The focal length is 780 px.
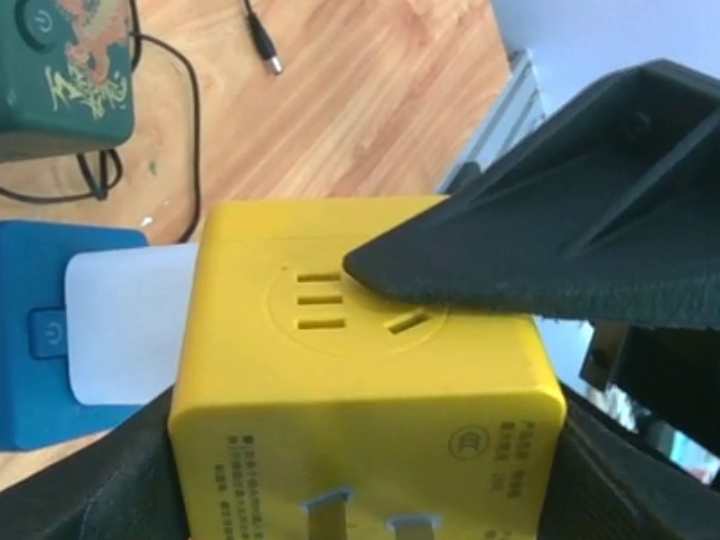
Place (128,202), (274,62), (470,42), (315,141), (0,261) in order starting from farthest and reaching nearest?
(470,42)
(315,141)
(274,62)
(128,202)
(0,261)

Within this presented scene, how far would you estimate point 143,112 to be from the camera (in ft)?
1.178

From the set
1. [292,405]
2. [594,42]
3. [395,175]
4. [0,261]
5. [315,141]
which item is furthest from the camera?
[594,42]

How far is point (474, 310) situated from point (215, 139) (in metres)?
0.296

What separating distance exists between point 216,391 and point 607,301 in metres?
0.063

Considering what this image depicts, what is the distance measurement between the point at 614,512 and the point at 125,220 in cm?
29.3

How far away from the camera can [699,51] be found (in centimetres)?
73.5

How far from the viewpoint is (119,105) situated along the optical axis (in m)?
0.239

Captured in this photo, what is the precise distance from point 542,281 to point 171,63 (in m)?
0.296

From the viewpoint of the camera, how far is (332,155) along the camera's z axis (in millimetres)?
489

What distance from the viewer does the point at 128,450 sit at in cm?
10.1

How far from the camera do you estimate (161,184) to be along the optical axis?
367mm

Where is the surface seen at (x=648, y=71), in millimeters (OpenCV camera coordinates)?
(59, -40, 157)

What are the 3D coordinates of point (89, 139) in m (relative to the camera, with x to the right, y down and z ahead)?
(-0.079, -0.038, 0.229)

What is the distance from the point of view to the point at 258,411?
111 millimetres

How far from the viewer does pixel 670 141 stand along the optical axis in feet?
0.513

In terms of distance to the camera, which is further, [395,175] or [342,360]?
[395,175]

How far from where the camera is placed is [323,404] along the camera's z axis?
11.1 cm

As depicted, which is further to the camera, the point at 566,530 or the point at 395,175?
the point at 395,175

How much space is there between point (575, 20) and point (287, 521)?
735 mm

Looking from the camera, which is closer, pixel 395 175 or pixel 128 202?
pixel 128 202

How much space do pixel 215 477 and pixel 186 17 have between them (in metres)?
0.316

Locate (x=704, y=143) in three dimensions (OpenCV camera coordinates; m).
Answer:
(0.065, -0.024, 0.145)
